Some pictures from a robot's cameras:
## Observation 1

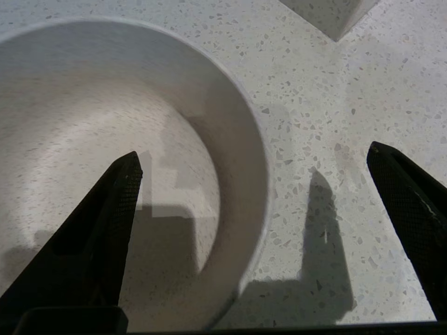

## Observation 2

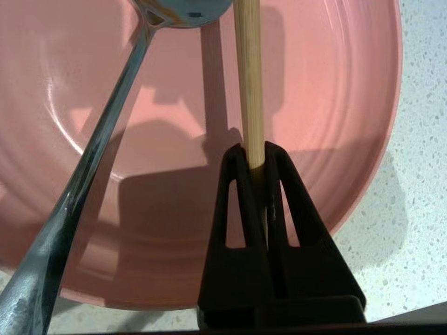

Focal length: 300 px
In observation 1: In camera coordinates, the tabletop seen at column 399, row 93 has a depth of 0.203 metres.
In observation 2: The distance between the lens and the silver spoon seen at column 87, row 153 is 0.129 metres.
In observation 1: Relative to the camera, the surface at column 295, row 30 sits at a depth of 0.215 metres.
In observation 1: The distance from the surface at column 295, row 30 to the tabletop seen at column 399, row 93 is 0.084 metres.
